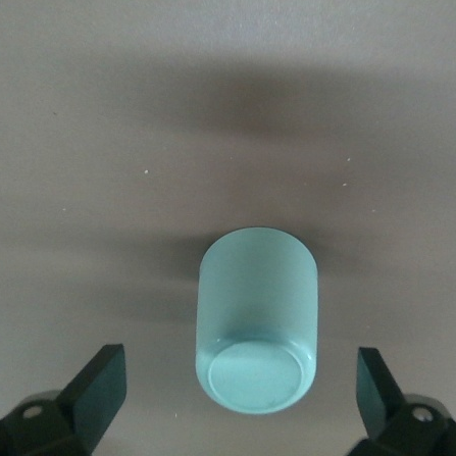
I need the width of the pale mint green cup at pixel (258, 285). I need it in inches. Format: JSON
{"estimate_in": 2.4}

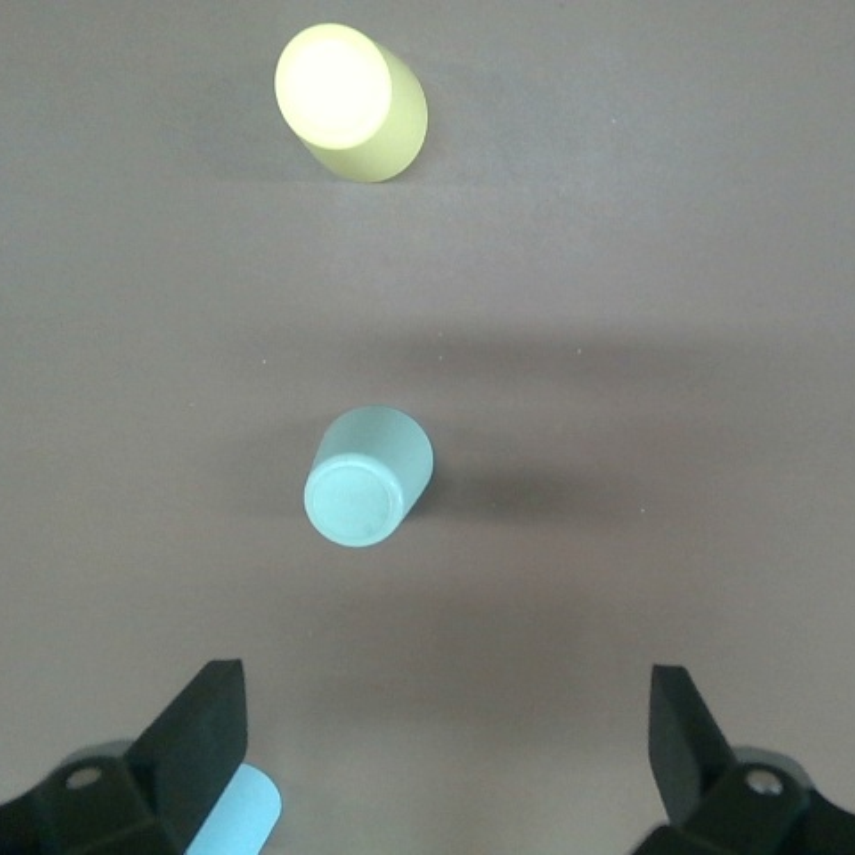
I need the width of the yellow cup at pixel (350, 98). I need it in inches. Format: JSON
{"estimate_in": 2.4}

